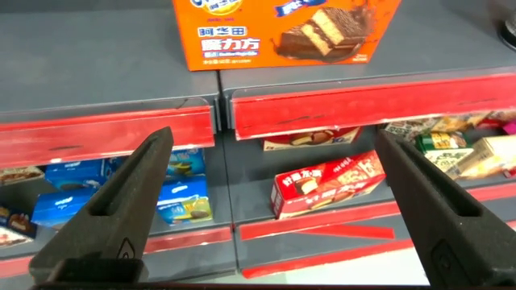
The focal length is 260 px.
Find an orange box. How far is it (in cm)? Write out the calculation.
Pixel: (240, 33)
Opposite edges: (181, 35), (381, 35)
Span in the image = 381 - 181 = 200 px
Actual span ≈ 18.4 cm
Depth = focal length · actual span / span in the image = 260 · 18.4 / 200 = 23.9 cm
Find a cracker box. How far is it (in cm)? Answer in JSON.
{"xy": [318, 185], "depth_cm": 53.2}
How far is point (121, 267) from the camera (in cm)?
6.2
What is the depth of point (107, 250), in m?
0.07
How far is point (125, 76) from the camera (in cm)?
24.8
